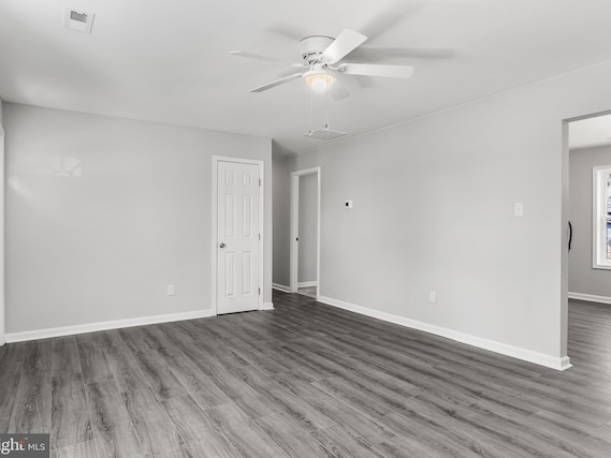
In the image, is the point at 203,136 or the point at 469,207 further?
the point at 203,136

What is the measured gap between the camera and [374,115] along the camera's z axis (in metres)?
4.46

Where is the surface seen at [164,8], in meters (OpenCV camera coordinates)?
(-0.81, -1.28, 2.31)

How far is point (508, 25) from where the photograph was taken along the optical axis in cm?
243

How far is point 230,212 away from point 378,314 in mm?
2395

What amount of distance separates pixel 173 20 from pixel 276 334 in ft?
10.4

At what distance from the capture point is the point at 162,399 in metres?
2.74

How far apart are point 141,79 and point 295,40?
158 cm

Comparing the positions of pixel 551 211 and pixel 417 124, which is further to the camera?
pixel 417 124

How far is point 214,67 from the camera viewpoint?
317cm

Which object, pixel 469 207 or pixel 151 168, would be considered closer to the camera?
pixel 469 207

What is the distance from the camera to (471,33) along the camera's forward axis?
2.53m

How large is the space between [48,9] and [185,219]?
9.78 feet

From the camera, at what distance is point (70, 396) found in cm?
282

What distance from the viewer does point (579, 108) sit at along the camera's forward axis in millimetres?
3111

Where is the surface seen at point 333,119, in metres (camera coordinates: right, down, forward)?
(0.33, -1.30, 4.68)

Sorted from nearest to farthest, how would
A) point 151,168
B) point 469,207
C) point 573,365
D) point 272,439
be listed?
point 272,439 → point 573,365 → point 469,207 → point 151,168

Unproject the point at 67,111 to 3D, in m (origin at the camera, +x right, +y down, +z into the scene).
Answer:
(-2.61, -1.30, 4.43)

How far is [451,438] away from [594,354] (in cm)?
233

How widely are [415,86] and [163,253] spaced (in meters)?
3.48

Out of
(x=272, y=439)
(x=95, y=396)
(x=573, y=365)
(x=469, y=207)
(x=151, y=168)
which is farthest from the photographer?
(x=151, y=168)

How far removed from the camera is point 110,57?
3011 millimetres

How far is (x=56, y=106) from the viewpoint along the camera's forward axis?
4.30 metres
